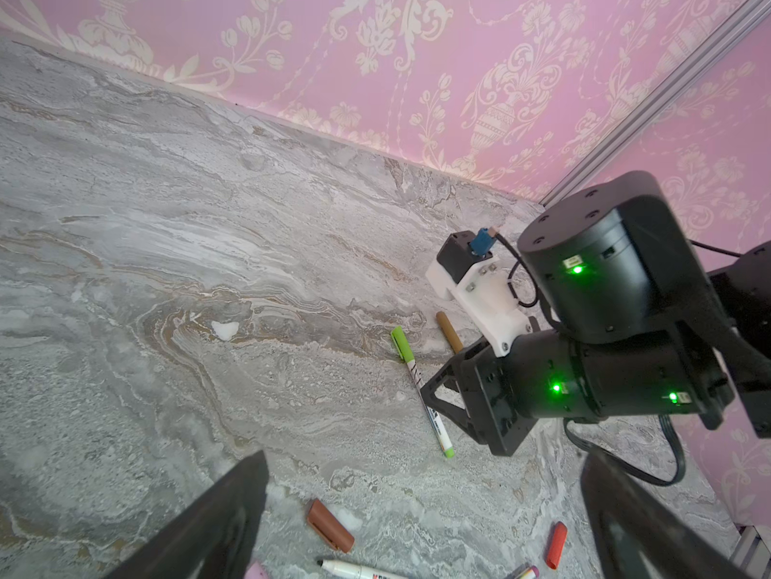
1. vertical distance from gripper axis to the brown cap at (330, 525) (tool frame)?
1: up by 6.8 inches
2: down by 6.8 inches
2
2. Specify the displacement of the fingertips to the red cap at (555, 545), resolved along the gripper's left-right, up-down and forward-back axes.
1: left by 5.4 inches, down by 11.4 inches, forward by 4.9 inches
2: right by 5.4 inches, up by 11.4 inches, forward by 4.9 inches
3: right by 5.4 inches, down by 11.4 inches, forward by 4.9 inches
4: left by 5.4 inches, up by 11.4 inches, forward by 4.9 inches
3
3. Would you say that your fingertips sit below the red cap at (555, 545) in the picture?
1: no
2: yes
1
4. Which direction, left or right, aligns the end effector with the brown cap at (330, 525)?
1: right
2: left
2
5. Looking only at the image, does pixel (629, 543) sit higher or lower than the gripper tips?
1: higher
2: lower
2
